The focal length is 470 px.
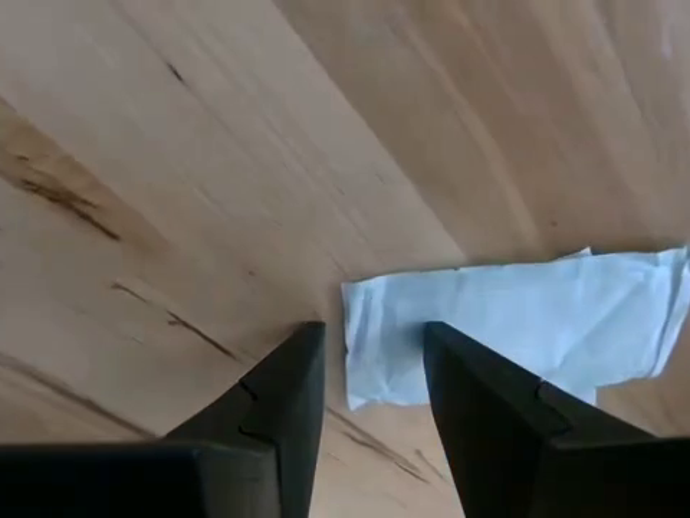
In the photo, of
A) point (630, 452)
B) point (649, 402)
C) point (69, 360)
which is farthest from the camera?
point (649, 402)

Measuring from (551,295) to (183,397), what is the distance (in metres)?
0.090

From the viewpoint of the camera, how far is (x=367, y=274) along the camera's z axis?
10.0cm

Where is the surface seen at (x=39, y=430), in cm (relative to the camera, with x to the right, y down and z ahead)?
(-7.3, 4.1, 10.9)

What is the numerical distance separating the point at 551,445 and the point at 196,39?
0.252 ft

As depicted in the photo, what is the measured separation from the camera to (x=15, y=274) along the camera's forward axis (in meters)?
0.088

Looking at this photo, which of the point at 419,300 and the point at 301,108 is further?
the point at 419,300

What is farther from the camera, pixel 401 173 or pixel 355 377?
pixel 355 377

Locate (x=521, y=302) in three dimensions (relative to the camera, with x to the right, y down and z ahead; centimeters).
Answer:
(4.1, 1.0, 10.9)

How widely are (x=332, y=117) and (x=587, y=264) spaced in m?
0.067

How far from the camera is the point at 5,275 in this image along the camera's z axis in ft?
0.289

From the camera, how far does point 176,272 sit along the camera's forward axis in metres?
0.093

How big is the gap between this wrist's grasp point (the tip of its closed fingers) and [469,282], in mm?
24

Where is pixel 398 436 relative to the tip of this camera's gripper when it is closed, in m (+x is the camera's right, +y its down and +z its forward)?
(0.006, 0.031, 0.020)

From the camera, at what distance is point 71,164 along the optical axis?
8.0cm

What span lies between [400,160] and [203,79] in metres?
0.038

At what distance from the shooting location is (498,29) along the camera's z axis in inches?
3.11

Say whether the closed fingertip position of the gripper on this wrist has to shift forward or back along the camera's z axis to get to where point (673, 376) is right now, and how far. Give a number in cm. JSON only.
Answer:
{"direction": "forward", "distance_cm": 2.4}

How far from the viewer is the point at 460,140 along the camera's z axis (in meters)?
0.088

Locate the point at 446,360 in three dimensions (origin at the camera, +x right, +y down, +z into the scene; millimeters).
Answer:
(19, 19, 88)

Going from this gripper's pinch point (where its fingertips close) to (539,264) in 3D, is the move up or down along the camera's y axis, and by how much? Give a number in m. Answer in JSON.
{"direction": "up", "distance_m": 0.017}

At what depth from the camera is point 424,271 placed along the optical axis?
10.2cm

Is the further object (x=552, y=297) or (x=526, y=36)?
(x=552, y=297)

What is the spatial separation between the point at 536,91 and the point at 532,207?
24 mm

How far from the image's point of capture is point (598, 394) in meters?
0.132

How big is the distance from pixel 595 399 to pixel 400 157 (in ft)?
0.298

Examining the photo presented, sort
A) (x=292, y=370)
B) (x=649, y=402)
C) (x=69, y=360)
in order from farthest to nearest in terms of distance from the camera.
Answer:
(x=649, y=402) → (x=69, y=360) → (x=292, y=370)
